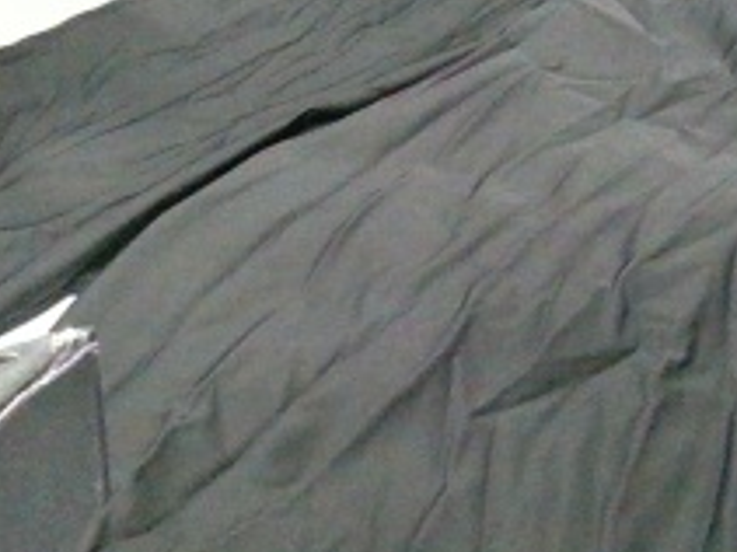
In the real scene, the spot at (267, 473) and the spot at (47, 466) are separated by 0.102 m, point to point.
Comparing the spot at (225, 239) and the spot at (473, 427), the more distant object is the spot at (225, 239).
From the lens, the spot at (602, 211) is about 0.208 m away.
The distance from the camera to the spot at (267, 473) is 0.175 m.
